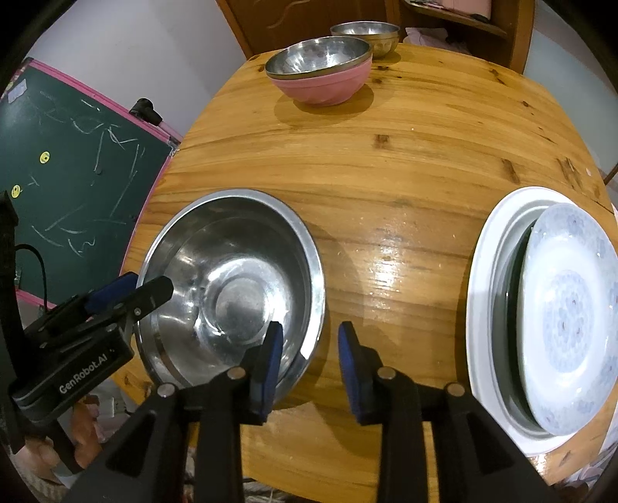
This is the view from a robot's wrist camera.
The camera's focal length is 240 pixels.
Prompt: distance camera point column 299, row 432
Response: 14.0 cm

Prompt: the wooden table near column 406, row 163 further than 7 cm from cam
Response: yes

Prompt: point column 282, row 136 vs point column 151, row 259, which is further away
Response: point column 282, row 136

